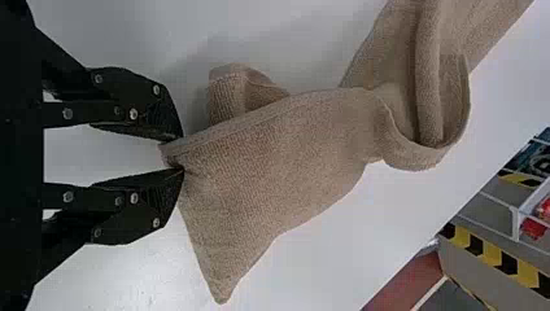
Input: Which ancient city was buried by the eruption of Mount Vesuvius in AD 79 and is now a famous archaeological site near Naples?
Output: The city was Pompeii, which was buried under volcanic ash and pumice.
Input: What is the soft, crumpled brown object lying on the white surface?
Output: A towel
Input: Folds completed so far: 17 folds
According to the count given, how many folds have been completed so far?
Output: 17 folds
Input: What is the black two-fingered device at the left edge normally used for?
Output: Gripping and holding things
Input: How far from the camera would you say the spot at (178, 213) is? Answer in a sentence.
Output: It's about 23.4 cm away.
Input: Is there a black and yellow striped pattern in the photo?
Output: Yes, there is
